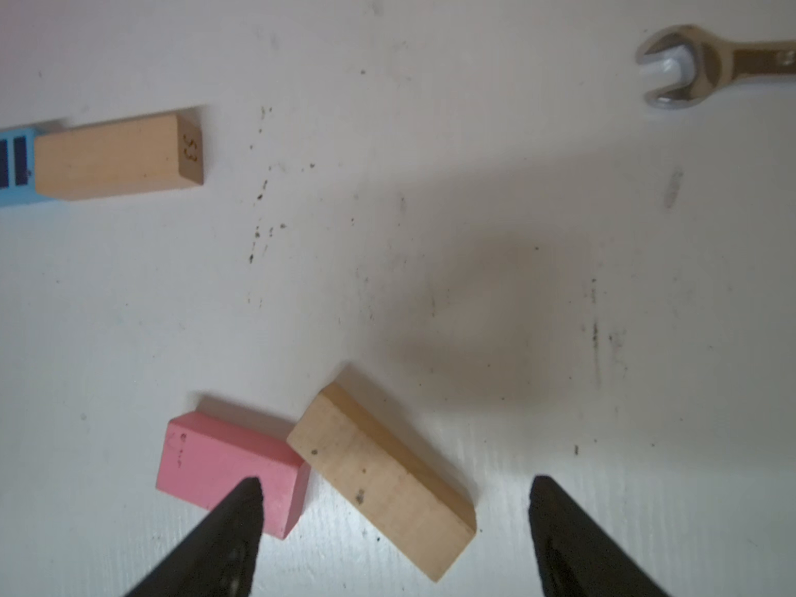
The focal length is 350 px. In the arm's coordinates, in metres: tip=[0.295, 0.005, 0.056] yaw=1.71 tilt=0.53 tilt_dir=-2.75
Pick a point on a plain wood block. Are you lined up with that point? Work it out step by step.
Plain wood block: at (381, 482)
Going straight down, the gripper lands at: (407, 444)
Error right in the image ≈ -0.010 m
Error up in the image ≈ -0.012 m
Image right, in the arm's axes = (cos(yaw), sin(yaw)) = (cos(1.71), sin(1.71)) = (-0.139, 0.990)
Image up, in the arm's axes = (-sin(yaw), cos(yaw)) = (-0.990, -0.139)
Move = error right × image right + error up × image up = -0.010 × (-0.139, 0.990) + (-0.012) × (-0.990, -0.139) = (0.013, -0.008) m
New position = tip + move = (0.295, 0.005) + (0.013, -0.008) = (0.308, -0.003) m
Length of the move = √(0.013² + (-0.008)²) = 0.015 m
Lined up (within 0.02 m)? 0.015 < 0.02, so yes
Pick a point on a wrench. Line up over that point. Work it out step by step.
Wrench: at (745, 62)
Going straight down, the gripper lands at: (407, 444)
Error right in the image ≈ 0.122 m
Error up in the image ≈ 0.133 m
Image right, in the arm's axes = (cos(yaw), sin(yaw)) = (cos(1.71), sin(1.71)) = (-0.139, 0.990)
Image up, in the arm's axes = (-sin(yaw), cos(yaw)) = (-0.990, -0.139)
Move = error right × image right + error up × image up = 0.122 × (-0.139, 0.990) + 0.133 × (-0.990, -0.139) = (-0.149, 0.102) m
New position = tip + move = (0.295, 0.005) + (-0.149, 0.102) = (0.146, 0.107) m
Length of the move = √((-0.149)² + 0.102²) = 0.181 m
Lined up already (within 0.02 m)? 0.181 ≥ 0.02, so no
